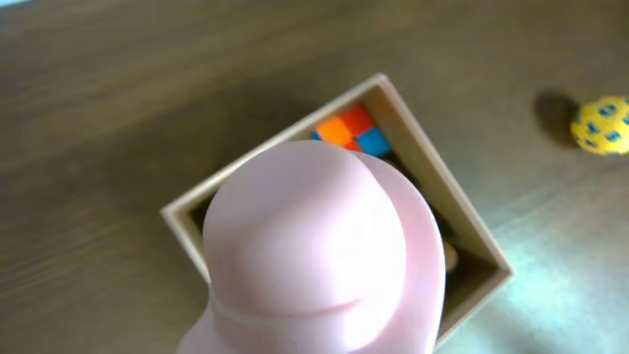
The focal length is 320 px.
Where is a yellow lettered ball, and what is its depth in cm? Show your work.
Position in the image: (600, 127)
Edge pixels: (600, 99), (600, 153)
Apparent size = 153 - 99 = 54 px
Physical size ≈ 6.2 cm
Depth = focal length · physical size / apparent size = 320 · 6.2 / 54 = 36.7 cm
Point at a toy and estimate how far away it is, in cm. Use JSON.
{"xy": [350, 131], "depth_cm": 28.3}
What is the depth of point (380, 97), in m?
0.25
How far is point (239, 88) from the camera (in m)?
0.33
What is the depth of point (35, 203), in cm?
28.1
